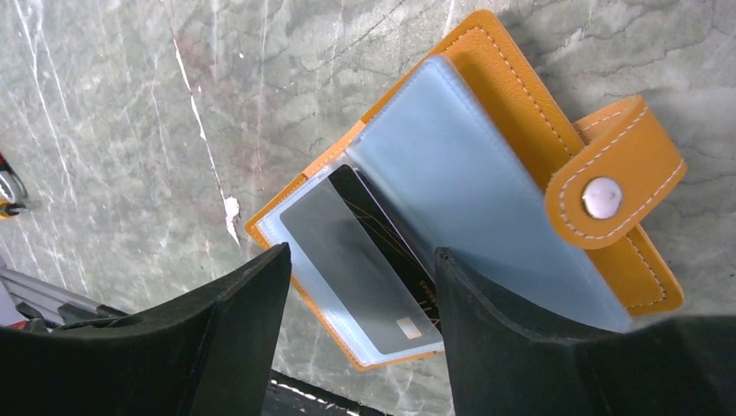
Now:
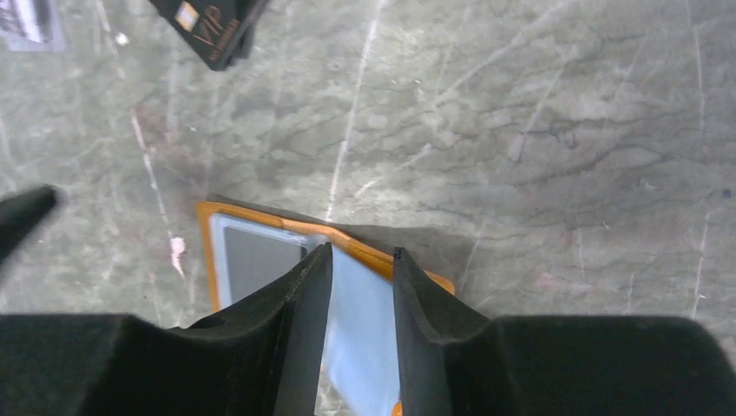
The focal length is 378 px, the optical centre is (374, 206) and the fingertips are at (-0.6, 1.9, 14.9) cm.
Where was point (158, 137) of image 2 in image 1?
[203, 72]
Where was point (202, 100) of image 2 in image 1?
[251, 14]
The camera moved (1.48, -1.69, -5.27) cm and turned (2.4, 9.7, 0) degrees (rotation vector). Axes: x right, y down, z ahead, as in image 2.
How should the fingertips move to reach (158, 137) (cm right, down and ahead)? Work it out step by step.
In image 1: (203, 72)
Lens distortion: small
With the camera's turn undone = (203, 72) rotated by (-2.4, -9.7, 0) degrees = (122, 77)
Shift in y = 77 - 137 = -60 px
Pixels from centre = 77 - 206 = -129 px
Depth = (focal length * move down - pixels from centre * move ahead) / shift = (378 * (-1.69) - (-129) * (-5.27)) / (-60) = (-638.82 - 679.83) / (-60) = -1318.65 / (-60) = 22.0 cm
Right of the camera ~ -12.7 cm
Down from the camera ~ -4.1 cm
From the fingertips = (right, down, depth) - fingertips = (-12.7, -4.1, 22.0) - (-0.6, 1.9, 14.9) = (-12.1, -6.0, 7.1) cm
Is that point where the fingertips would close? no
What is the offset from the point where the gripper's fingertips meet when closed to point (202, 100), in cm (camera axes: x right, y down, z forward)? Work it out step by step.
In image 1: (251, 14)
Lens distortion: small
With the camera's turn undone = (251, 14) rotated by (-2.4, -9.7, 0) degrees = (179, 20)
Shift in y = 20 - 100 = -80 px
Pixels from centre = 20 - 206 = -186 px
Depth = (focal length * move down - pixels from centre * move ahead) / shift = (378 * (-1.69) - (-186) * (-5.27)) / (-80) = (-638.82 - 980.22) / (-80) = -1619.04 / (-80) = 20.2 cm
Right of the camera = (x - centre x) * depth / focal length = (202 - 374) * 20.2 / 378 = -9.2 cm
Down from the camera = (y - centre y) * depth / focal length = (100 - 206) * 20.2 / 378 = -5.7 cm
From the fingertips = (right, down, depth) - fingertips = (-9.2, -5.7, 20.2) - (-0.6, 1.9, 14.9) = (-8.6, -7.6, 5.3) cm
Is that point where the fingertips would close? no
